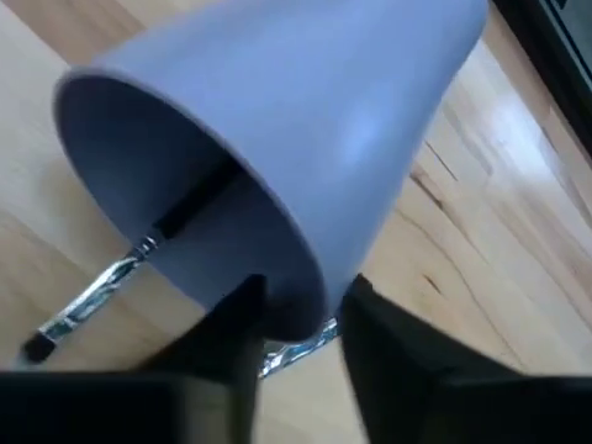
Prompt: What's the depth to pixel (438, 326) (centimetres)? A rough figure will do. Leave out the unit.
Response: 19

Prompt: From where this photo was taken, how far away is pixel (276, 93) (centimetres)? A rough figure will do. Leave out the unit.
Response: 7

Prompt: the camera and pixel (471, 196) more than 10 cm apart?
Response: Yes.

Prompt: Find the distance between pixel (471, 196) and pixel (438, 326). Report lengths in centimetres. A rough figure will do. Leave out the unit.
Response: 7

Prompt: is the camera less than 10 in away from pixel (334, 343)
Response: Yes.

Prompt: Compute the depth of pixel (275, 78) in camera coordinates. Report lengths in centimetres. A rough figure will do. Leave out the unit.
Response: 7

